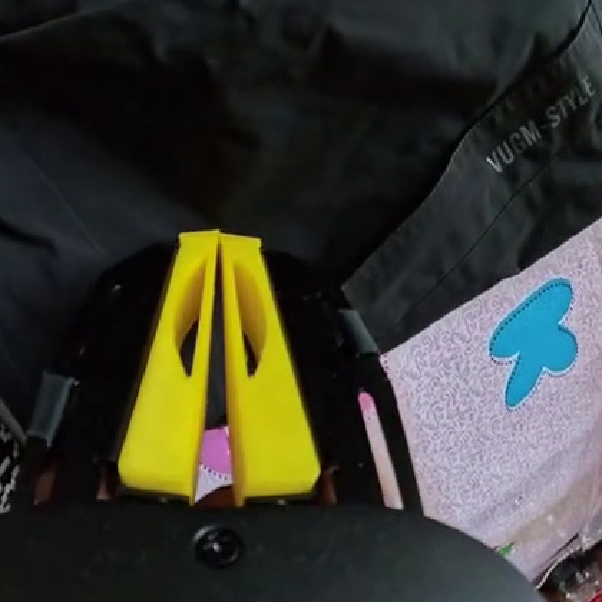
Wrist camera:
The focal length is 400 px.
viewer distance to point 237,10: 133 mm.
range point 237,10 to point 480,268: 196 mm.
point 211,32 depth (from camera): 136 mm.
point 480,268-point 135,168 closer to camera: Point 135,168.
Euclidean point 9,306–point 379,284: 201 mm.
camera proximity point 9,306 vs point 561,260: Point 9,306.
